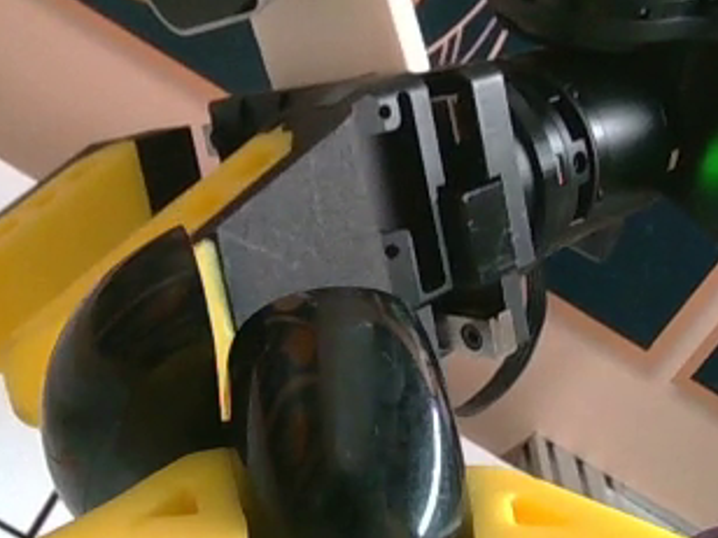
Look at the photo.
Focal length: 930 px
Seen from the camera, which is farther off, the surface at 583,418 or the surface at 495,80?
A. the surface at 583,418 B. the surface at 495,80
A.
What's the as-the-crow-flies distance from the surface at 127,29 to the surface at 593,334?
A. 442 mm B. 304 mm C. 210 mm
A.
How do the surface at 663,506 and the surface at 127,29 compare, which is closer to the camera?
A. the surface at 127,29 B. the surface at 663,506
A.
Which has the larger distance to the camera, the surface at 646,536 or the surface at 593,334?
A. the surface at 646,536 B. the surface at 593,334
B.
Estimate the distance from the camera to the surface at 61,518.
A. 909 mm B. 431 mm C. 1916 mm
B.
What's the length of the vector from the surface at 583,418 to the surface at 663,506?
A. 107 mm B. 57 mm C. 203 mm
A.
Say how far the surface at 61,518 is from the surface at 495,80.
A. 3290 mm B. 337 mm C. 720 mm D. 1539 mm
B.
